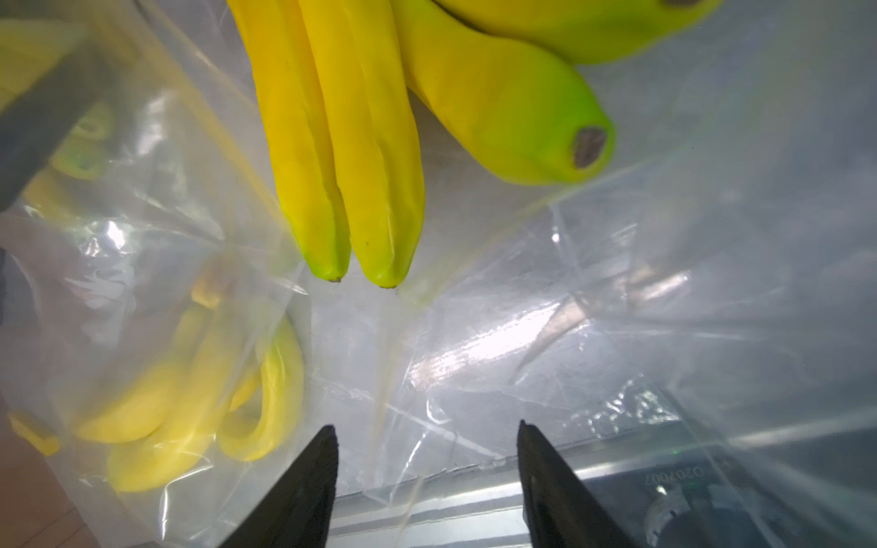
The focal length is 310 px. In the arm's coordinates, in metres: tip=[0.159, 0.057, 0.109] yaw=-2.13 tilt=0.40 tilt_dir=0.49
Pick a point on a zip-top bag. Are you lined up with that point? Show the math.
Zip-top bag: at (522, 308)
Going straight down, the gripper lands at: (488, 313)
Gap right in the picture ≈ 0.019 m
Gap up in the picture ≈ 0.005 m
Picture right, in the arm's axes = (cos(yaw), sin(yaw)) = (cos(-2.13), sin(-2.13)) = (-0.531, -0.848)
Picture up, in the arm's axes = (-sin(yaw), cos(yaw)) = (0.848, -0.531)
Move = gap right * picture right + gap up * picture up = 0.019 * (-0.531, -0.848) + 0.005 * (0.848, -0.531) = (-0.006, -0.019) m
New position = tip + move = (0.159, 0.057) + (-0.006, -0.019) = (0.153, 0.038) m
Distance to move = sqrt((-0.006)^2 + (-0.019)^2) = 0.01992 m
Lined up (within 0.02 m)? 0.01992 < 0.02, so yes
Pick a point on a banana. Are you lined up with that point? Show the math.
Banana: at (361, 142)
Going straight down, the gripper lands at: (488, 313)
Gap right in the picture ≈ -0.036 m
Gap up in the picture ≈ 0.085 m
Picture right, in the arm's axes = (cos(yaw), sin(yaw)) = (cos(-2.13), sin(-2.13)) = (-0.531, -0.848)
Picture up, in the arm's axes = (-sin(yaw), cos(yaw)) = (0.848, -0.531)
Move = gap right * picture right + gap up * picture up = -0.036 * (-0.531, -0.848) + 0.085 * (0.848, -0.531) = (0.091, -0.015) m
New position = tip + move = (0.159, 0.057) + (0.091, -0.015) = (0.250, 0.042) m
Distance to move = sqrt(0.091^2 + (-0.015)^2) = 0.092 m
Lined up (within 0.02 m)? 0.092 >= 0.02, so no
